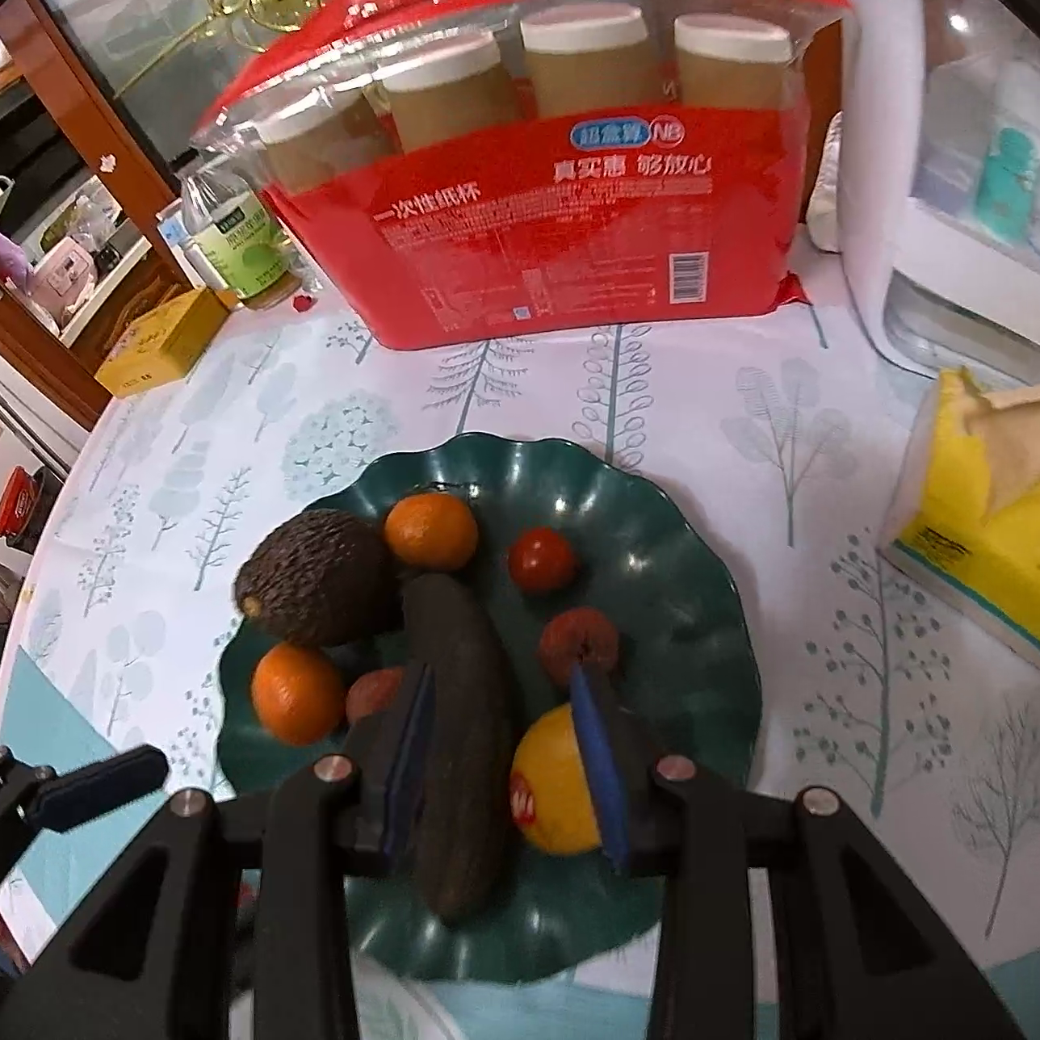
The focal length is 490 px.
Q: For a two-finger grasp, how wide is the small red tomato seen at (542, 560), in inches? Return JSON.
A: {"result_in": 1.1}
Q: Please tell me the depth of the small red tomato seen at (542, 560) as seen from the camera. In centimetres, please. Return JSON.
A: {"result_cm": 19.5}
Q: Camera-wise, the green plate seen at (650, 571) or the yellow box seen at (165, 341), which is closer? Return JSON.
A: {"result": "green plate"}
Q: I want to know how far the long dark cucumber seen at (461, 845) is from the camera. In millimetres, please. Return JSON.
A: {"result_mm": 148}
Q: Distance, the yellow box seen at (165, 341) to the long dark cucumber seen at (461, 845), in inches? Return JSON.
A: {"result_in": 19.9}
